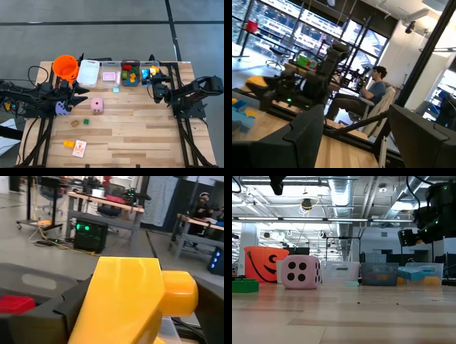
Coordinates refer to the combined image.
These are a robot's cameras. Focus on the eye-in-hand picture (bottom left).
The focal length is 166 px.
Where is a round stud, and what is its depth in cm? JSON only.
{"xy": [180, 294], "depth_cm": 8.7}
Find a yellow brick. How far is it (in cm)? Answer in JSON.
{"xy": [125, 294], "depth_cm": 7.9}
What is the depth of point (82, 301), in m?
0.074
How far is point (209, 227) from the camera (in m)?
3.178
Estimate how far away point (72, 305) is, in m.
0.066
